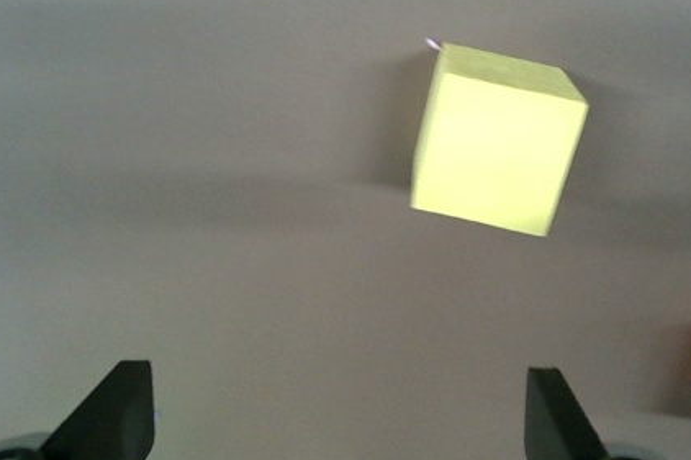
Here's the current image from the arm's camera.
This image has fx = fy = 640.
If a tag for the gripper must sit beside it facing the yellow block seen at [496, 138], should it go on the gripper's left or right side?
right

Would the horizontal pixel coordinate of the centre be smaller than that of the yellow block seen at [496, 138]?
yes

